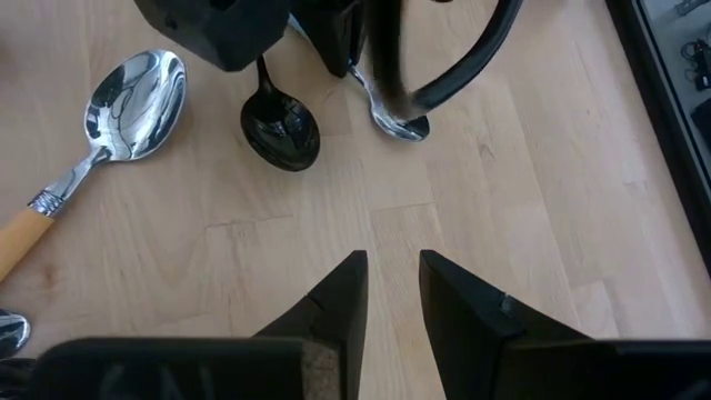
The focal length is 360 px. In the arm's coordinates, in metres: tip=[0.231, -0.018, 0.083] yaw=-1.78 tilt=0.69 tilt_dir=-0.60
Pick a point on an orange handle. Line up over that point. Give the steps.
Orange handle: at (23, 233)
Spot straight below the gripper: (324, 280)
Error right in the image ≈ -0.136 m
Error up in the image ≈ 0.016 m
Image right, in the arm's axes = (cos(yaw), sin(yaw)) = (cos(-1.78), sin(-1.78)) = (-0.208, -0.978)
Image up, in the arm's axes = (-sin(yaw), cos(yaw)) = (0.978, -0.208)
Move = error right · image right + error up · image up = -0.136 · (-0.208, -0.978) + 0.016 · (0.978, -0.208) = (0.044, 0.130) m
Target = tip + move = (0.231, -0.018) + (0.044, 0.130) = (0.275, 0.112) m
Length of the move = √(0.044² + 0.130²) = 0.137 m
Already lined up (within 0.02 m)? 0.137 ≥ 0.02, so no
